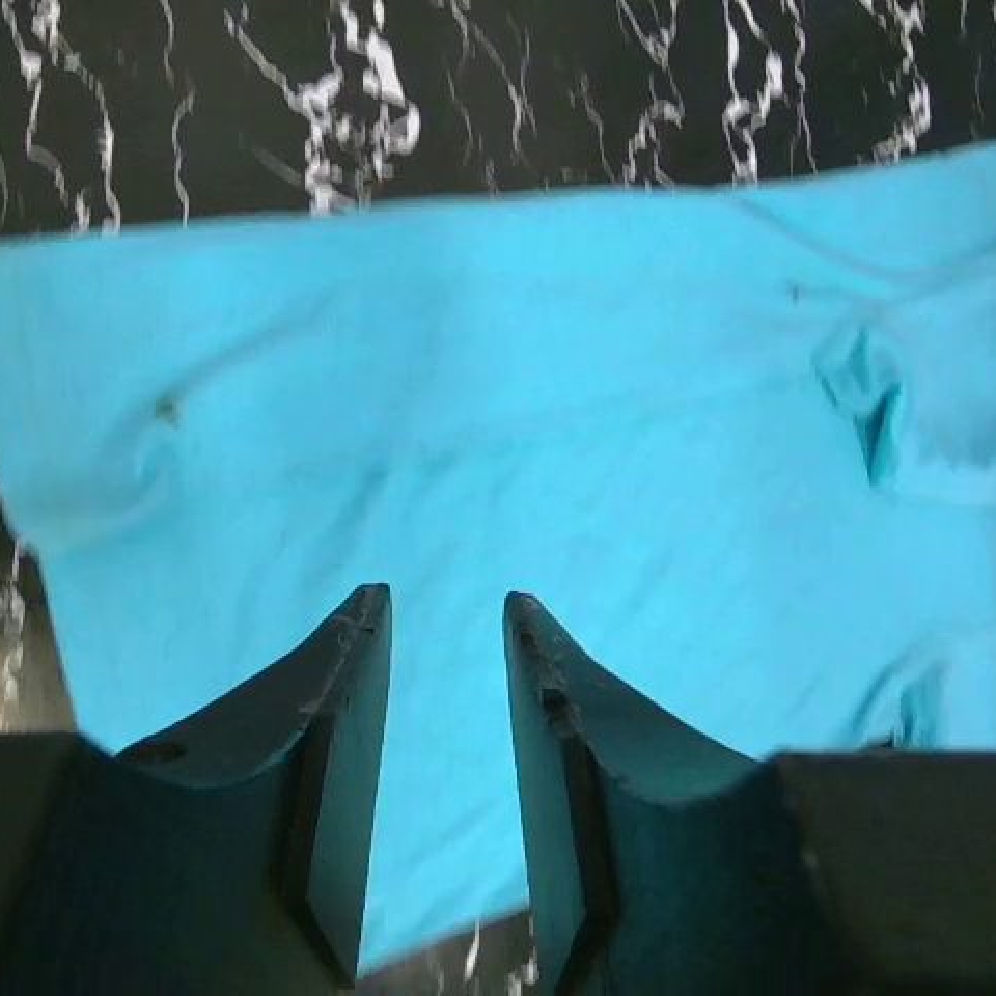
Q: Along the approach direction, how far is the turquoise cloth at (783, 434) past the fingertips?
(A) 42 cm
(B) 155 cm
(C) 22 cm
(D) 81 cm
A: C
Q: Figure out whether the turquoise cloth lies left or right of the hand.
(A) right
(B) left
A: A
